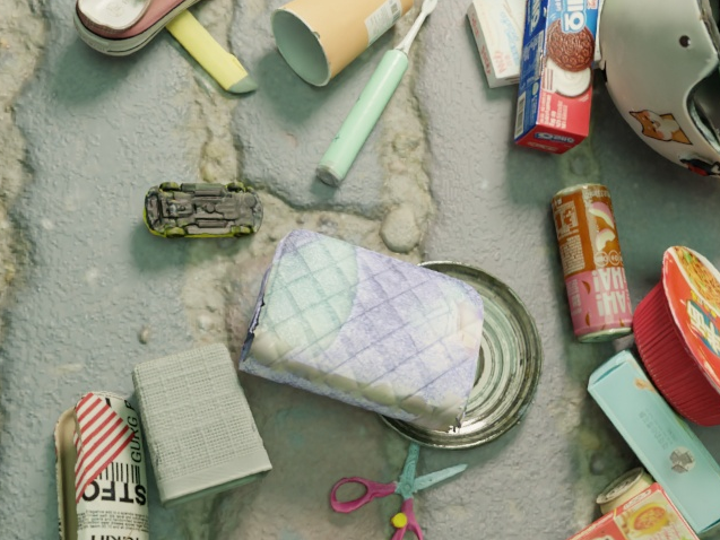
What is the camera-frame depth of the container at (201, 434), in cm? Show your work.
Opposite edges: (177, 352), (214, 492)
True size across the line of sight ≈ 12.0 cm
Size in pixels = √((214 - 177)² + (492 - 352)²) = 145 px
Focal length ≈ 1040 px
Depth = focal length × true size / size in pixels = 1040 × 12.0 / 145 = 86.1 cm
